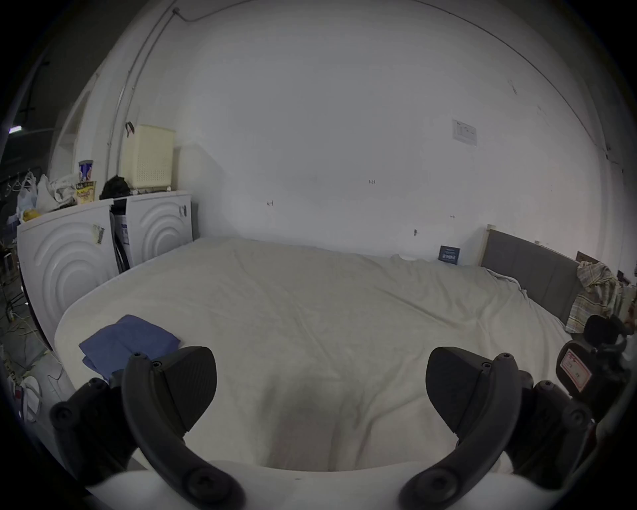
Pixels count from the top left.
Query: How far does the camera sit from the spot at (299, 140)?
Result: From the viewpoint of this photo, the spot at (299, 140) is 107.1 centimetres away.
Query: Is the spot at (238, 236) less than 290 centimetres out from the lens? Answer yes or no.
Result: Yes
Query: Find the distance between the spot at (182, 229) and the spot at (385, 377).
Result: In the real scene, the spot at (182, 229) and the spot at (385, 377) are separated by 139.0 centimetres, point to point.
Query: Depth estimate for the spot at (389, 239), please.
Result: Relative to the camera, the spot at (389, 239) sits at a depth of 119.0 centimetres.
Query: How far into the scene is the spot at (323, 279), counting from the camera?
Result: Measured from the camera, the spot at (323, 279) is 72.7 centimetres away.
Query: Would you say the spot at (385, 377) sits under 20 centimetres away from the camera? Answer yes or no.
Result: No
Query: Using depth, how far is the spot at (227, 135) from the spot at (389, 239)?
Result: From the spot at (227, 135) to the spot at (389, 239) it is 137.4 centimetres.
